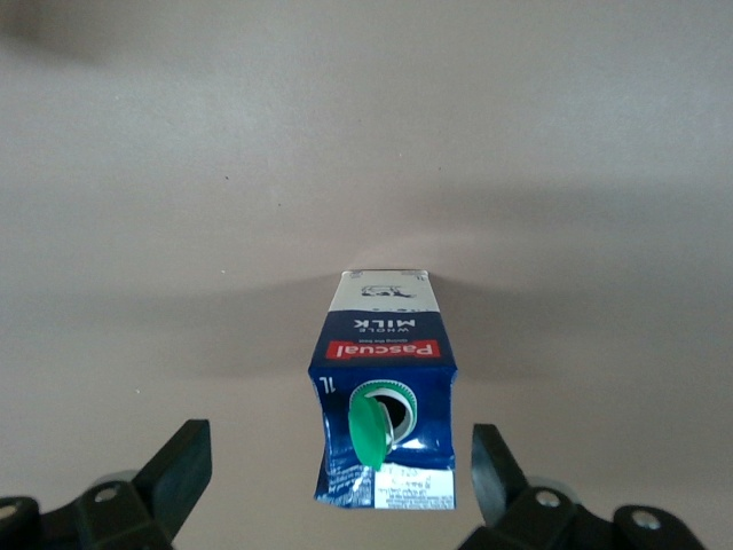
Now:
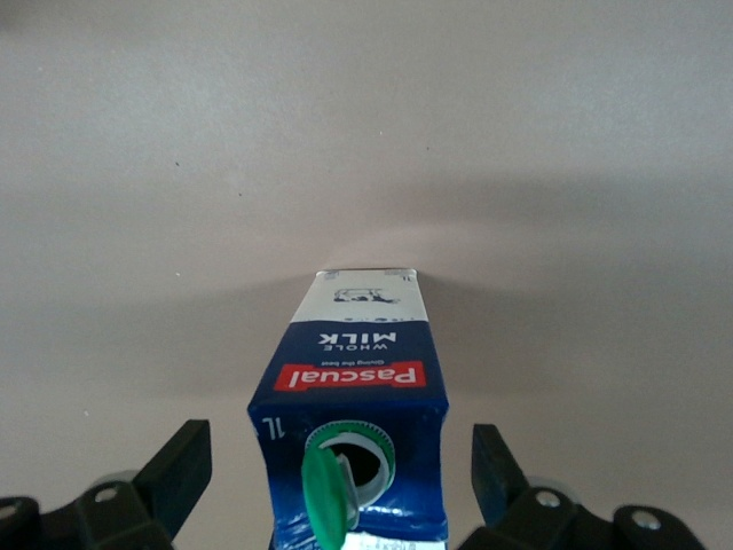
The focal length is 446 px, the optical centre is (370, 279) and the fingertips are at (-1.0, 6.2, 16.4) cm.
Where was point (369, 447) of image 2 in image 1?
[399, 398]
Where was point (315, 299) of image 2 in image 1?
[346, 293]
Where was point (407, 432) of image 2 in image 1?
[426, 389]
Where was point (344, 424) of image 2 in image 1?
[380, 382]
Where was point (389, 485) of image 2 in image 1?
[413, 427]
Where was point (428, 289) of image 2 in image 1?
[438, 287]
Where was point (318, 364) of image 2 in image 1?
[357, 341]
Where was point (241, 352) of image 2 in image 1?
[275, 339]
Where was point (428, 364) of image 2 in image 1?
[441, 342]
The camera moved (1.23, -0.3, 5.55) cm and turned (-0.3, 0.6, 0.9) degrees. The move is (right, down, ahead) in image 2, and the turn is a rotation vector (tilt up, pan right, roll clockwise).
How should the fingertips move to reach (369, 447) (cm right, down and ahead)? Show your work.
Same point in image 1: (399, 398)
Lens distortion: small
Corrected for the turn = (399, 398) rotated by (0.3, -0.6, -0.9) degrees = (396, 395)
Shift in y = 395 − 447 = -52 px
Pixels from centre = 395 − 279 = 116 px
Depth = (focal length × move down − pixels from centre × move ahead) ÷ shift = (446 × (-0.3) − 116 × 5.55) ÷ (-52) = (-133.8 − 643.8) ÷ (-52) = -777.6 ÷ (-52) = 15.0 cm
Right of the camera = (x − centre x) × depth ÷ focal length = (369 − 370) × 15.0 ÷ 446 = 0.0 cm
Down from the camera = (y − centre y) × depth ÷ focal length = (447 − 279) × 15.0 ÷ 446 = 5.7 cm
Offset = (right, down, depth) − fingertips = (0.0, 5.7, 15.0) − (-1.0, 6.2, 16.4) = (1.0, -0.5, -1.4) cm
Between the fingers? yes
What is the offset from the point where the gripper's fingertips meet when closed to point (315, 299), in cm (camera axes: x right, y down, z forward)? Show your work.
Same point in image 1: (346, 293)
Lens distortion: small
Corrected for the turn = (346, 293) rotated by (0.3, -0.6, -0.9) degrees = (342, 291)
Shift in x = 342 − 315 = 27 px
Pixels from centre = 342 − 370 = -28 px
Depth = (focal length × move right − pixels from centre × move ahead) ÷ shift = (446 × 1.23 − (-28) × 5.55) ÷ 27 = (548.58 − (-155.4)) ÷ 27 = 703.98 ÷ 27 = 26.1 cm
Right of the camera = (x − centre x) × depth ÷ focal length = (315 − 370) × 26.1 ÷ 446 = -3.2 cm
Down from the camera = (y − centre y) × depth ÷ focal length = (299 − 279) × 26.1 ÷ 446 = 1.2 cm
Offset = (right, down, depth) − fingertips = (-3.2, 1.2, 26.1) − (-1.0, 6.2, 16.4) = (-2.2, -5.0, 9.7) cm
Between the fingers? no
